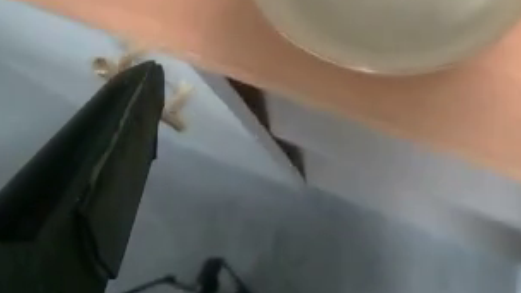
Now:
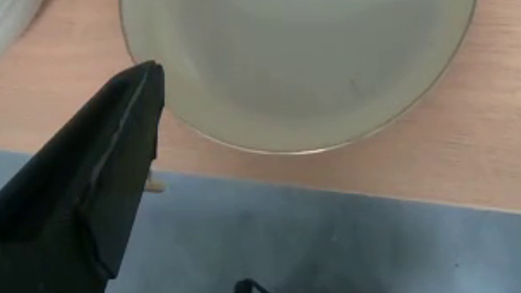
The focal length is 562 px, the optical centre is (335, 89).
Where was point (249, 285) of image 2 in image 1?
[219, 264]
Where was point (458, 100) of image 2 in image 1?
[502, 74]
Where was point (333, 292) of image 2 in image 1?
out of view
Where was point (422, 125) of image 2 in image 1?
[466, 87]
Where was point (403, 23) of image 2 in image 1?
[469, 1]
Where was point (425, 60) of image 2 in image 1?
[482, 35]
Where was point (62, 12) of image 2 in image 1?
out of view
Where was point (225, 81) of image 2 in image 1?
[305, 10]
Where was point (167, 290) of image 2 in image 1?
[135, 252]
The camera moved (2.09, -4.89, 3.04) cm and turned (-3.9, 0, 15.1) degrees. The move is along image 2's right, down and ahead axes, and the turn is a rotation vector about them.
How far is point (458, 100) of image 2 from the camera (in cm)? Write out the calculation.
Match in image 1: (502, 74)
Lens distortion: small
Corrected for the turn = (502, 74) rotated by (3.9, 0, -15.1) degrees = (488, -7)
Disparity in y = -7 - 100 = -107 px
Pixels from centre = -7 - 89 = -96 px
Depth = (focal length * move down - pixels from centre * move ahead) / disparity = (562 * (-4.89) - (-96) * 3.04) / (-107) = (-2748.18 - (-291.84)) / (-107) = -2456.34 / (-107) = 23.0 cm
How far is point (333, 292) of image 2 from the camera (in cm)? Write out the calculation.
Match in image 1: out of view, so can't triangulate
Depth ≈ 94.7 cm
